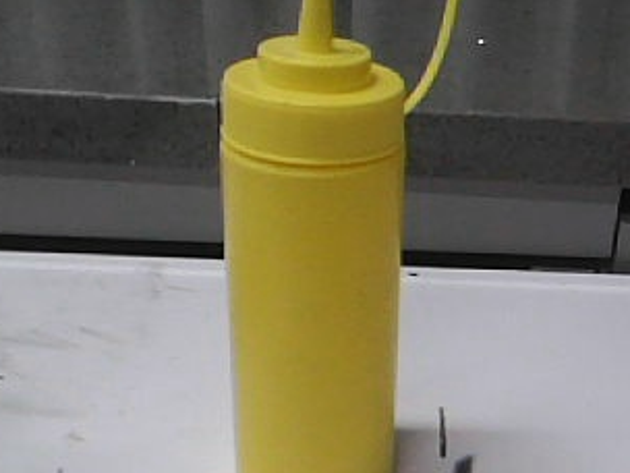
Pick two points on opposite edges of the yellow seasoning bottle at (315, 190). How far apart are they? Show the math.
True size ≈ 6.3 cm
Edges: (222, 175), (404, 205)
Apparent size = √((404 - 222)² + (205 - 175)²) = 184 px
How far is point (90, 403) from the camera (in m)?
0.46
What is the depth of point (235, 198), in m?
0.34
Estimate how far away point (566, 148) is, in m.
0.56
